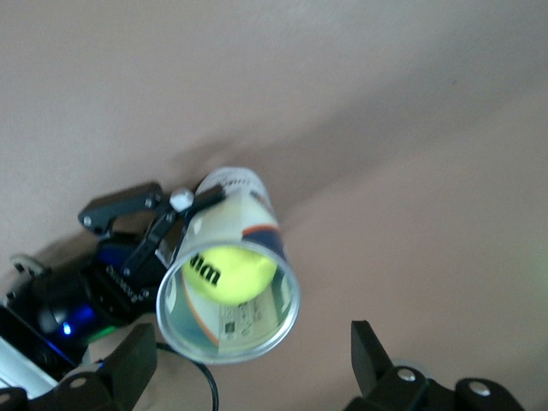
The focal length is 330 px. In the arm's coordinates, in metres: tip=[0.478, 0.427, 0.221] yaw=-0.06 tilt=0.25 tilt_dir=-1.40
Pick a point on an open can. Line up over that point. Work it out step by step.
Open can: at (227, 279)
Spot straight below the gripper: (253, 263)
Gap right in the image ~ -0.018 m
Gap up in the image ~ -0.011 m
Image right, in the arm's axes = (cos(yaw), sin(yaw)) = (cos(-0.06), sin(-0.06)) = (0.998, -0.060)
Image up, in the arm's axes = (-sin(yaw), cos(yaw)) = (0.060, 0.998)
Move = gap right * image right + gap up * image up = -0.018 * (0.998, -0.060) + (-0.011) * (0.060, 0.998) = (-0.019, -0.010) m
New position = tip + move = (0.478, 0.427) + (-0.019, -0.010) = (0.459, 0.417) m
Length of the move = sqrt((-0.019)**2 + (-0.010)**2) = 0.021 m
Lined up before moving (within 0.02 m)? 0.021 >= 0.02, so no
